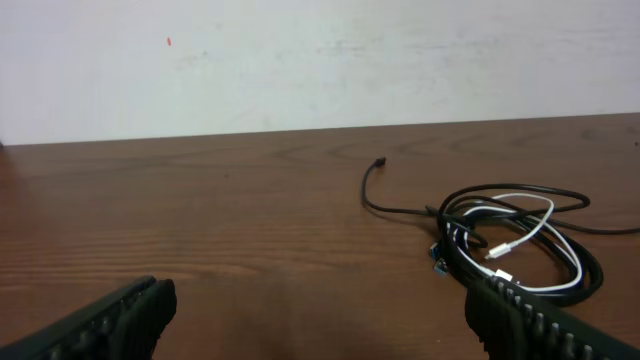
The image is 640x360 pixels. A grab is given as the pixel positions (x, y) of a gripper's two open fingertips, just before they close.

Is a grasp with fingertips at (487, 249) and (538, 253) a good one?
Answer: No

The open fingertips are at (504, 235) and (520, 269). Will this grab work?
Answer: Yes

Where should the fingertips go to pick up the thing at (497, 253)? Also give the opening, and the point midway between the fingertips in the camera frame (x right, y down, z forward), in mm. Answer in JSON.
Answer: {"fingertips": [[514, 236], [537, 251]], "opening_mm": 26, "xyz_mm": [207, 64, 328]}

